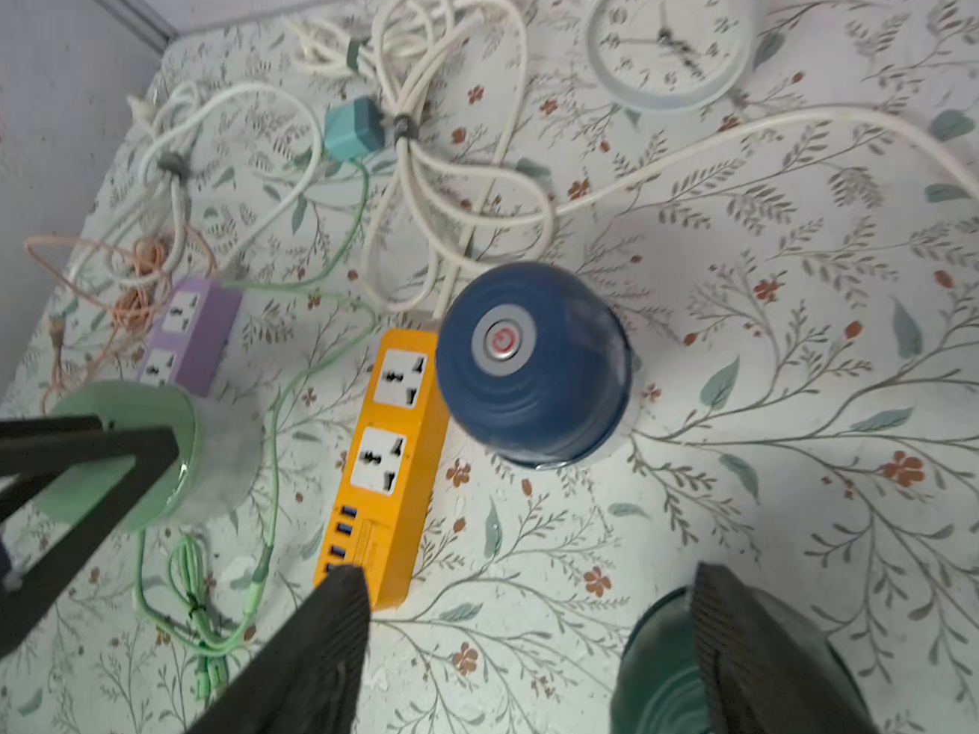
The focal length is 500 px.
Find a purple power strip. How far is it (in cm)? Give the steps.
Location: (184, 341)
Endpoints: (154, 323), (222, 348)
Apparent size = sqrt((222 - 154)^2 + (348 - 323)^2) = 72 px
True size ≈ 6.2 cm
Distance = focal length * true size / apparent size = 500 * 6.2 / 72 = 43.1 cm
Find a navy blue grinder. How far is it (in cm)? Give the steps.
Location: (533, 350)
Endpoints: (471, 436), (599, 297)
Apparent size = sqrt((599 - 471)^2 + (436 - 297)^2) = 189 px
True size ≈ 7.9 cm
Distance = focal length * true size / apparent size = 500 * 7.9 / 189 = 20.9 cm
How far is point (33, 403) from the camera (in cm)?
51.9
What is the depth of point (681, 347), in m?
0.303
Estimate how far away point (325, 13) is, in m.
0.562
